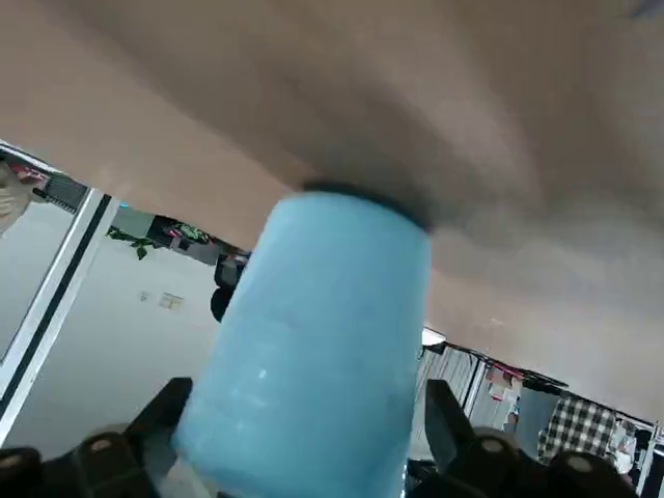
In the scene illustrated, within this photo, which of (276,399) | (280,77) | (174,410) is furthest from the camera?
(174,410)

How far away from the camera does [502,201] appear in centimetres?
9.5

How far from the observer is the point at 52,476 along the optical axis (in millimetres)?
93

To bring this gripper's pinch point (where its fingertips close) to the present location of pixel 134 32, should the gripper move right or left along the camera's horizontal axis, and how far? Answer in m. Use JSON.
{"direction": "left", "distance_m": 0.035}

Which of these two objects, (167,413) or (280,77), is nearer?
(280,77)

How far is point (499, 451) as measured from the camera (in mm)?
93

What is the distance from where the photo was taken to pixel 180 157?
188 mm

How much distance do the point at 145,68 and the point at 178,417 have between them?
0.331 ft

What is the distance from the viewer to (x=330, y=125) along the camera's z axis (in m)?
0.092

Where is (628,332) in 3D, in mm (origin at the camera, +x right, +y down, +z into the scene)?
(129, 34, 175)

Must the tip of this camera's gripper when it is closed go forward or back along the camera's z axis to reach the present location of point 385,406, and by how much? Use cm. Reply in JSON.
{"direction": "back", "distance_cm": 4.7}

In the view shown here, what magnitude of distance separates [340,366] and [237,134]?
7.6cm

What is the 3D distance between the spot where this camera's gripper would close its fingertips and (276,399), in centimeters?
5.6

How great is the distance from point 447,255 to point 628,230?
8.5 cm

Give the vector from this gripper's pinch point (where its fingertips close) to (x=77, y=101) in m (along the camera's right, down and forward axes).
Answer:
(-0.096, -0.113, 0.006)

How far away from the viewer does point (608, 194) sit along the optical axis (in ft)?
0.242

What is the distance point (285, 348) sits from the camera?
0.107 metres

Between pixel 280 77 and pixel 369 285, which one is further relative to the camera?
pixel 369 285

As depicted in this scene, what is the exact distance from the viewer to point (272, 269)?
0.399 ft

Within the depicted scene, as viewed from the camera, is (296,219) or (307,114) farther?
(296,219)

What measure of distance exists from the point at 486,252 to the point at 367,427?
7.5 centimetres

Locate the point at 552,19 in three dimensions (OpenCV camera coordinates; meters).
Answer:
(0.024, -0.026, 0.045)

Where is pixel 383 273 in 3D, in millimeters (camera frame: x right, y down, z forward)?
(15, 5, 119)

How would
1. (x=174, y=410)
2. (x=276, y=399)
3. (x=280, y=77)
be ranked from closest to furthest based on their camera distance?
(x=280, y=77)
(x=276, y=399)
(x=174, y=410)

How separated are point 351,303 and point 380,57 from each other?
0.067 metres

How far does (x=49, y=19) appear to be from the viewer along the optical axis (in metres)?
0.097

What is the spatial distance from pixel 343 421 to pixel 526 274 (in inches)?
3.54
